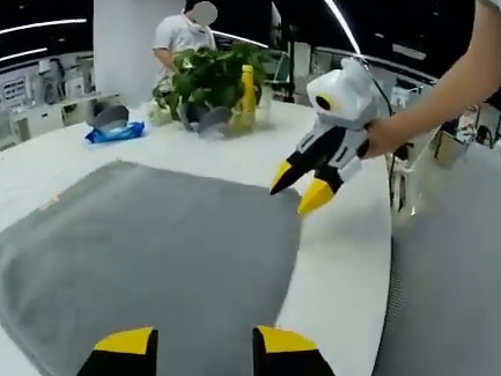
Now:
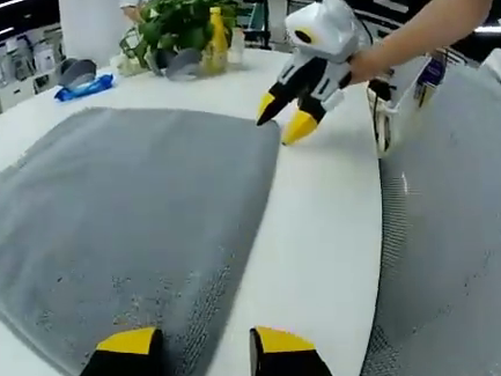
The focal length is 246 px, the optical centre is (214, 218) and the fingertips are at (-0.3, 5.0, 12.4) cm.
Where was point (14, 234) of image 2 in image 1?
[44, 281]
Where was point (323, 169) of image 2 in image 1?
[338, 251]
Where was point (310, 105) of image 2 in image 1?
[327, 174]
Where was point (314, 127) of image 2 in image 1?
[330, 197]
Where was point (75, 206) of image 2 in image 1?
[103, 263]
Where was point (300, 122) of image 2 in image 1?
[316, 190]
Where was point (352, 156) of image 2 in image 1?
[366, 236]
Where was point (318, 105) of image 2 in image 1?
[335, 174]
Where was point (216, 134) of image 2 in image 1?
[243, 210]
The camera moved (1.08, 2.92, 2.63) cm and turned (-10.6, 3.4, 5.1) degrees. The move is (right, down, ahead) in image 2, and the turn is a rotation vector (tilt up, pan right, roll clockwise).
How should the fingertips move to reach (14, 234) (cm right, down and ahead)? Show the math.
In image 1: (44, 281)
Lens distortion: too large to triangulate
Depth ≈ 17.3 cm
Right of the camera ≈ -18.7 cm
Down from the camera ≈ 1.5 cm
From the fingertips = (right, down, depth) - fingertips = (-18.7, 1.5, 17.3) - (-0.3, 5.0, 12.4) = (-18.4, -3.5, 4.9) cm
If I closed now, would that point be between the fingertips? no
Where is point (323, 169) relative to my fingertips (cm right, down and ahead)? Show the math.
In image 1: (338, 251)
Lens distortion: too large to triangulate
Depth ≈ 24.4 cm
Right of the camera ≈ 11.8 cm
Down from the camera ≈ -5.3 cm
From the fingertips = (right, down, depth) - fingertips = (11.8, -5.3, 24.4) - (-0.3, 5.0, 12.4) = (12.1, -10.3, 12.0) cm
If I closed now, would that point be between the fingertips? no
